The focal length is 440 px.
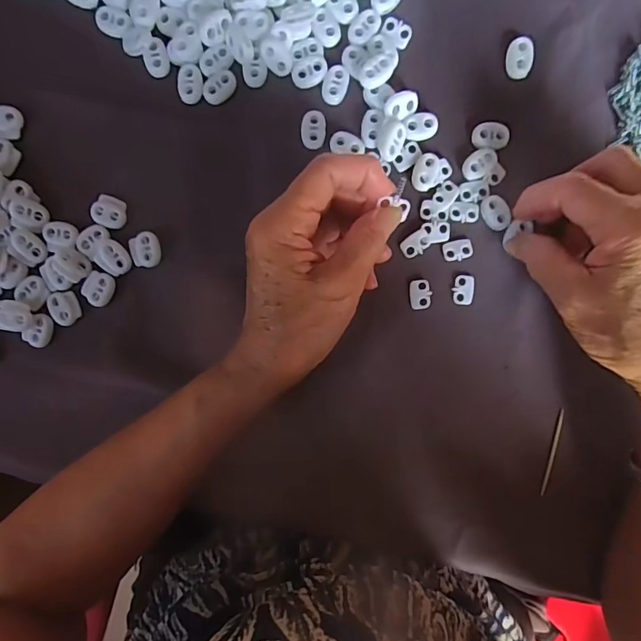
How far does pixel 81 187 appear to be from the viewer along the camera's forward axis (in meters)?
0.30

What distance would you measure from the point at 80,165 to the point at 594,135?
1.079ft

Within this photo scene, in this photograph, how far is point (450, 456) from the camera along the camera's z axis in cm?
29.7

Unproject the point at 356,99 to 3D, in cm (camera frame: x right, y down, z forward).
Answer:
(2.1, -13.4, 30.7)

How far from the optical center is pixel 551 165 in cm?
31.0

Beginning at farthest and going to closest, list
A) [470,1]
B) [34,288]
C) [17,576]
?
[470,1], [34,288], [17,576]

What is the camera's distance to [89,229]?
0.29 m

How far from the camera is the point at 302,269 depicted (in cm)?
23.2

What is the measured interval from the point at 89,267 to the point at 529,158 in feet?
0.96

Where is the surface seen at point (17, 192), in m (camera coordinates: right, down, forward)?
(-0.195, -0.078, 0.289)

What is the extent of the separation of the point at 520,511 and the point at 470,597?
0.259ft

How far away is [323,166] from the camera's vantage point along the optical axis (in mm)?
234

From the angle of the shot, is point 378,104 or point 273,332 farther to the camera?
point 378,104

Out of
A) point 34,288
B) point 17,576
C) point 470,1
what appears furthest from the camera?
point 470,1

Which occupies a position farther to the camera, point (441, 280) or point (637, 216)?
point (441, 280)

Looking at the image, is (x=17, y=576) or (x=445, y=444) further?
(x=445, y=444)

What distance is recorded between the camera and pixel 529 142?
1.017 ft

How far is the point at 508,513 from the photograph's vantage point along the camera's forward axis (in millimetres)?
290

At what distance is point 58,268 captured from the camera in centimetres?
28.7

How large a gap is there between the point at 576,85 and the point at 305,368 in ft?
0.81

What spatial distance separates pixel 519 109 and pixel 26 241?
1.063 feet

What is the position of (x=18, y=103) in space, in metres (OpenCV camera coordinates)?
(-0.194, -0.135, 0.299)

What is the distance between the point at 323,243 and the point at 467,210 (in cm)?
10.0
